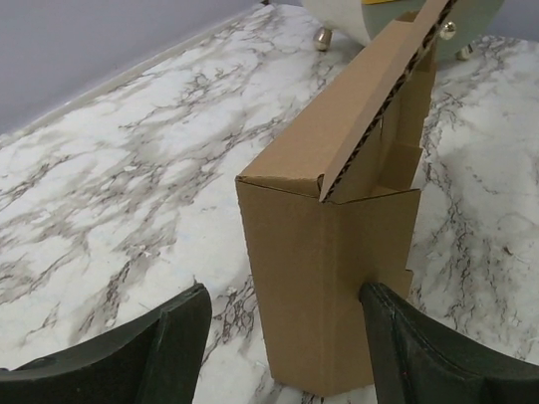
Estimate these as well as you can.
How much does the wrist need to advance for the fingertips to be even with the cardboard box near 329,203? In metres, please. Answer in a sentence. To be level with the cardboard box near 329,203, the gripper must still advance 0.007 m.
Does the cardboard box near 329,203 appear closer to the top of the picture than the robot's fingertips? Yes.
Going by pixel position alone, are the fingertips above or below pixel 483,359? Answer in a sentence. In the photo, the fingertips are above pixel 483,359.
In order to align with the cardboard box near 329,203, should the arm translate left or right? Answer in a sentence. In the photo, the cardboard box near 329,203 is found to the right of the gripper.
